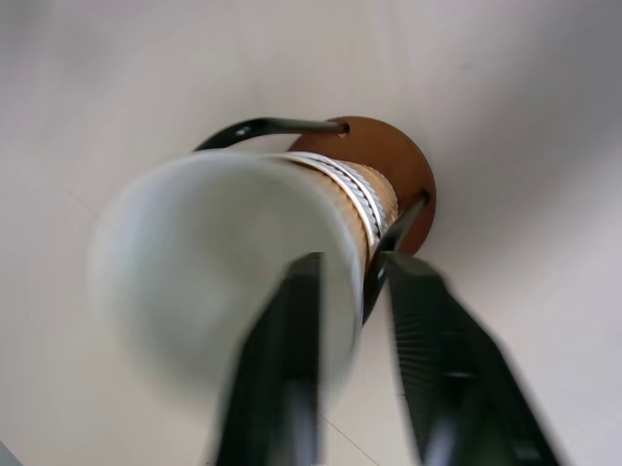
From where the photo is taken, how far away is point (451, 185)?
0.238 meters

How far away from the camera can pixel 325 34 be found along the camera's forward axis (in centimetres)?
23.9

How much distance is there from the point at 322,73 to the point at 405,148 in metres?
0.074

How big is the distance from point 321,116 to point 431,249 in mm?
114

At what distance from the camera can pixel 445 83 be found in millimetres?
224

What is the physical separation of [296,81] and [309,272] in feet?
0.665

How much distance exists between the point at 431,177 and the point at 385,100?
56 mm

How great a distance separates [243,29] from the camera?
25.3 cm

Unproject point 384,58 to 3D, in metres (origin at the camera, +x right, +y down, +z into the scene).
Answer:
(0.045, -0.107, 0.232)

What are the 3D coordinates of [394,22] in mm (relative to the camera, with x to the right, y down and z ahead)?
(49, -126, 224)

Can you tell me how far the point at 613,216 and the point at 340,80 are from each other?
0.178m

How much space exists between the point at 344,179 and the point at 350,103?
0.417ft

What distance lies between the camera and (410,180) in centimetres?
23.4

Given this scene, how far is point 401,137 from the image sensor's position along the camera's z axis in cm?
23.3

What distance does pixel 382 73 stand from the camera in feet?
0.770

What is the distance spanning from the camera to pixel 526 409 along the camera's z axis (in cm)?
6.0

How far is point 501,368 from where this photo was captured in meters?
0.064

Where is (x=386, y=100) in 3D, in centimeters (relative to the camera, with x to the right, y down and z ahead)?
(4.7, -8.4, 23.9)
